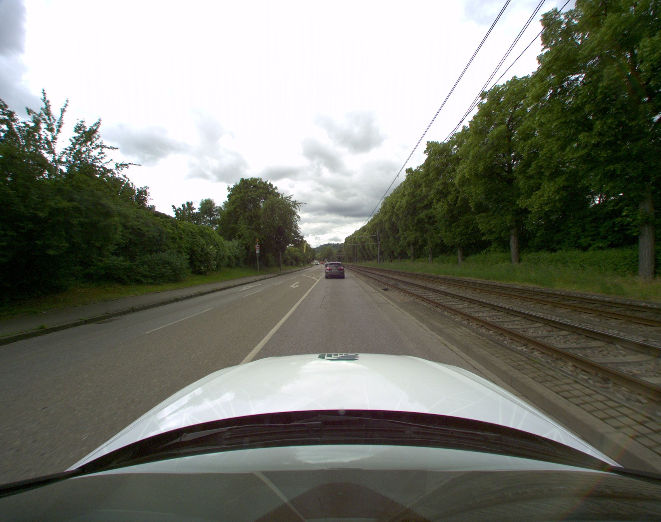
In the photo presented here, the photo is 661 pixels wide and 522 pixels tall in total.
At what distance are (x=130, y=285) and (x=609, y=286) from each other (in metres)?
21.7

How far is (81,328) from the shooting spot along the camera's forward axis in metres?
6.77

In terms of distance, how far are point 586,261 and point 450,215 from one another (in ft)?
46.0

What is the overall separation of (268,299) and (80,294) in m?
8.61

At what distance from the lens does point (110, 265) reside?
1264cm

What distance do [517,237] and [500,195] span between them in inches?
134

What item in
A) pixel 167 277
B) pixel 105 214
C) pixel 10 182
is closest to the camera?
pixel 10 182

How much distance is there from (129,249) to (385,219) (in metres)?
41.7

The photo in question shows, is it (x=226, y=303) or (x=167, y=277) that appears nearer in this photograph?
(x=226, y=303)

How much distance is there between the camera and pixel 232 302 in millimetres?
9991

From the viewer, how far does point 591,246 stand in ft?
45.2

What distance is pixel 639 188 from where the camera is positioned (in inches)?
412

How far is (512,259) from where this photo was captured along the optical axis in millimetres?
19569

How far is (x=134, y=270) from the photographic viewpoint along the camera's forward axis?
14.4 metres

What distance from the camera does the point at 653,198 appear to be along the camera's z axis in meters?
10.7

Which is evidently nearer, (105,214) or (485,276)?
(105,214)

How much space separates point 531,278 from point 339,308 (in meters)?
11.1

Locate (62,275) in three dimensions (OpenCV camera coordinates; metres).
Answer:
(-11.39, 0.67, 10.32)

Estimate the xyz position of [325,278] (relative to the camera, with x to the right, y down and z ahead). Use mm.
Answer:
(-945, 1721, 23180)

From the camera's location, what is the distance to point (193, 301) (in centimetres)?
1132

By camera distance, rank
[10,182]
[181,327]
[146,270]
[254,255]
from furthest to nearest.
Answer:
[254,255] → [146,270] → [10,182] → [181,327]

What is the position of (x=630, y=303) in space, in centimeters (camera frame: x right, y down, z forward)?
(859, 125, 720)

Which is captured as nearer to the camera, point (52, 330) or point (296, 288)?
point (52, 330)
